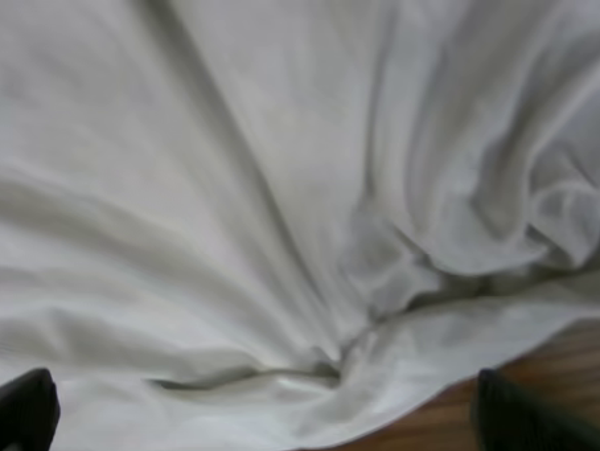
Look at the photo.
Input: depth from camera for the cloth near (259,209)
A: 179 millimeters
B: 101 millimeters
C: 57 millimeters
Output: A
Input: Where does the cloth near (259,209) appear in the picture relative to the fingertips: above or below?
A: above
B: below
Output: A
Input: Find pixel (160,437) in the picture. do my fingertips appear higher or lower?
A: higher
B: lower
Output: A
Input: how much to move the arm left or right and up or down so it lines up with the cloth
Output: left 3 millimeters / up 4 millimeters
